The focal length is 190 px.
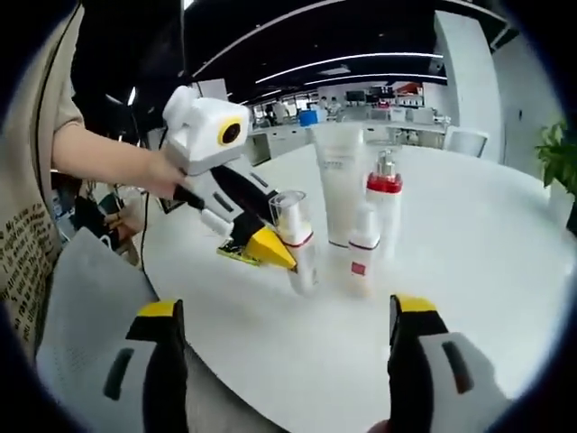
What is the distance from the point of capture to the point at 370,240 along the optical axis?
0.16 m

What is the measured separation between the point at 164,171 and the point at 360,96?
17.349ft

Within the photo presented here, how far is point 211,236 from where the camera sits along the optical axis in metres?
0.40

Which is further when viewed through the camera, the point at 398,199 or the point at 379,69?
the point at 379,69

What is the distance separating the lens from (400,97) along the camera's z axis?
3.58 metres

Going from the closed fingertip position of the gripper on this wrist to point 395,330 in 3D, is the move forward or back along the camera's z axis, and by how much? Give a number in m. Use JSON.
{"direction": "back", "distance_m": 0.058}

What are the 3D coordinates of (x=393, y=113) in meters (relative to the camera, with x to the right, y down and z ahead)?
(1.626, -1.560, 2.230)

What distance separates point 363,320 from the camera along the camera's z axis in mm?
176

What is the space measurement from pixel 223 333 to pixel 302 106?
19.466 feet

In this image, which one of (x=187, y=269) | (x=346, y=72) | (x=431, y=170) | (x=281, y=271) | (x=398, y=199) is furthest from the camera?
(x=346, y=72)

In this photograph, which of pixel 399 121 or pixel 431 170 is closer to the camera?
pixel 431 170

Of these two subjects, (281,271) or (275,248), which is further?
(281,271)

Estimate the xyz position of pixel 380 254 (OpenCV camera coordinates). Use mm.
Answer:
(114, 47, 208)

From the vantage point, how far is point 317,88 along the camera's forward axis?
4.63m

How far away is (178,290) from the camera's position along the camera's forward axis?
26.3cm

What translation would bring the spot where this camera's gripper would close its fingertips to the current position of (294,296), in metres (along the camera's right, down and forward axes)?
(-0.001, 0.048, 0.102)

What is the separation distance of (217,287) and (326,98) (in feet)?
19.08

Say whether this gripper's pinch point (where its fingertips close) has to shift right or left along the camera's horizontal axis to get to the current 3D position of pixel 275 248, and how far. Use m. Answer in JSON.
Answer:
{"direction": "left", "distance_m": 0.021}

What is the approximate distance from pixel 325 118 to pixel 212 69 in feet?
9.77

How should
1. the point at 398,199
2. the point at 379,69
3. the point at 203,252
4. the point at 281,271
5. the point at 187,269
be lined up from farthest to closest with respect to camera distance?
the point at 379,69 > the point at 203,252 > the point at 187,269 > the point at 281,271 > the point at 398,199

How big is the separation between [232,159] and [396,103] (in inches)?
212.55

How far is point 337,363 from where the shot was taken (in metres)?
0.14

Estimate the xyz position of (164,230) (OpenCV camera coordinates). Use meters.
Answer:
(-0.360, 0.042, 0.479)

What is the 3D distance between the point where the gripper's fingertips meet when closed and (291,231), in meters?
0.06

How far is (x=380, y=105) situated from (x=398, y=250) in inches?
196.33

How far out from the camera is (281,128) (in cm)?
279.4

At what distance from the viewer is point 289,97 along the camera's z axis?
16.165 feet
